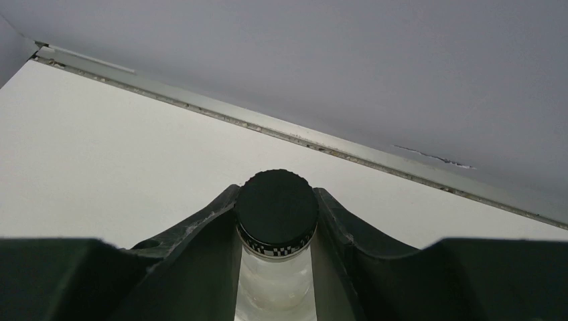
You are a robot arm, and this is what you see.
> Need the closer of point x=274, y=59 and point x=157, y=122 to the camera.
point x=274, y=59
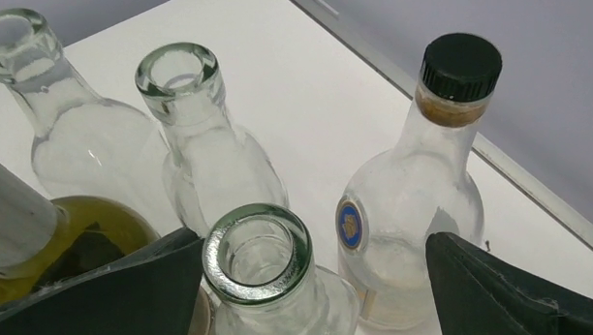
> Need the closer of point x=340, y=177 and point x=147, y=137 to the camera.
point x=147, y=137
